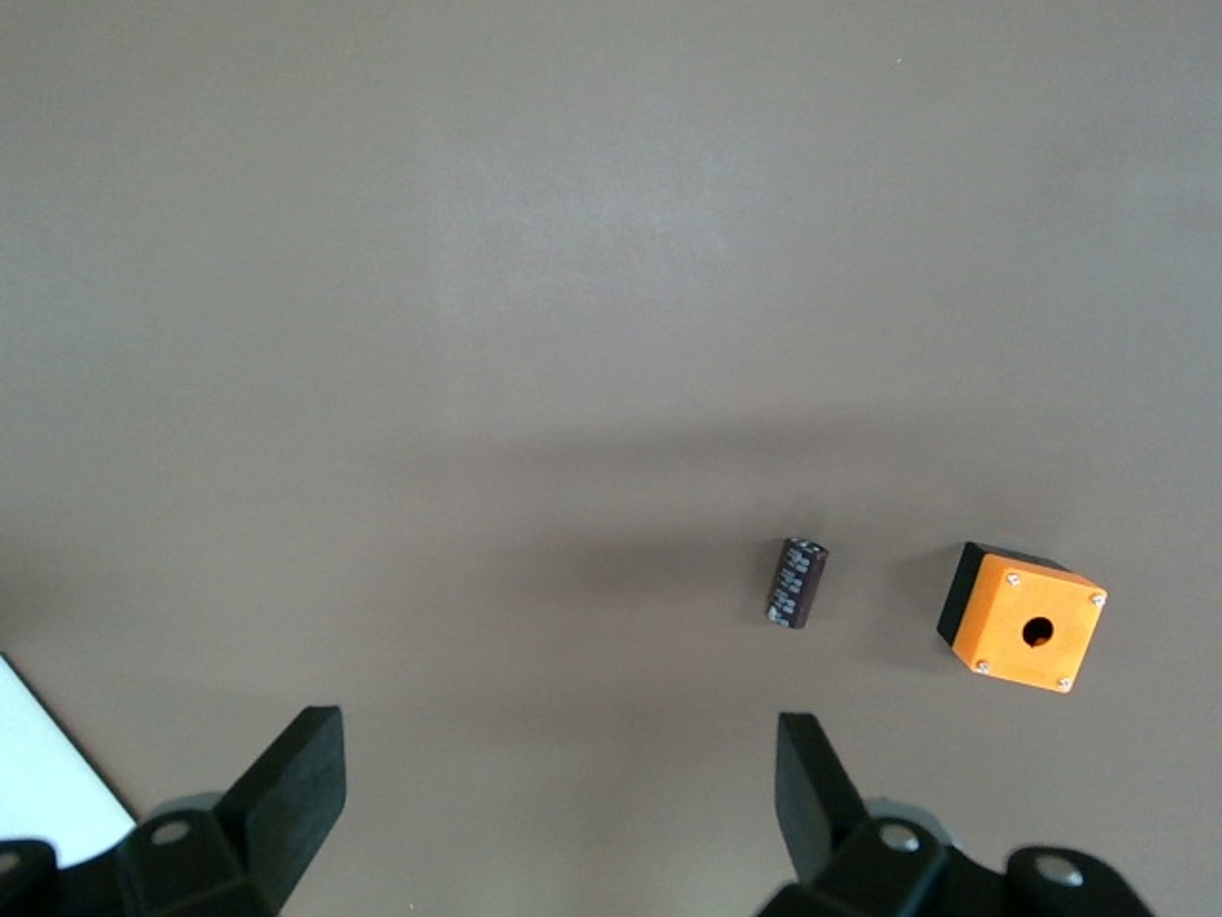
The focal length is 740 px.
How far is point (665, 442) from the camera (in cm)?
54.3
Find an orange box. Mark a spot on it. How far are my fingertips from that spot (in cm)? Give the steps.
Where the fingertips would meet: at (567, 730), depth ≈ 16.4 cm
Orange box: at (1026, 616), depth ≈ 49.2 cm
Ahead = object depth - fingertip depth = 49.2 - 16.4 = 32.8 cm
Right of the fingertips ≈ 28.6 cm
Down from the fingertips ≈ 4.4 cm
Straight-line distance = sqrt(ahead^2 + right^2 + down^2) = sqrt(32.8^2 + 28.6^2 + 4.4^2) = 43.7 cm
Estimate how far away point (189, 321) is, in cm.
54.0
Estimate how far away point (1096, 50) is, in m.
0.478
